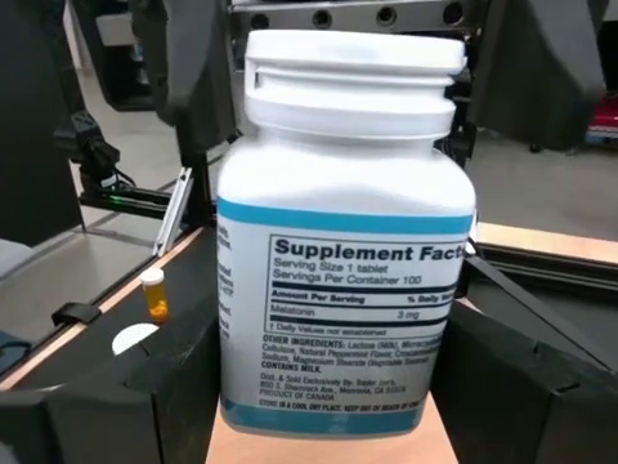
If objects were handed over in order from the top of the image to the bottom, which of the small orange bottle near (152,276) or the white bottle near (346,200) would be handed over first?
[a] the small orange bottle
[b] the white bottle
b

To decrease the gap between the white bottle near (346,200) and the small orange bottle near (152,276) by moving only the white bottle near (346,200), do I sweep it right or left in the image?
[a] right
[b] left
b

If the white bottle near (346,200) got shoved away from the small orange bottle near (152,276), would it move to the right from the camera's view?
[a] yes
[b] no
a

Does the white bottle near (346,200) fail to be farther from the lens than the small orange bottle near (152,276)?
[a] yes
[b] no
a

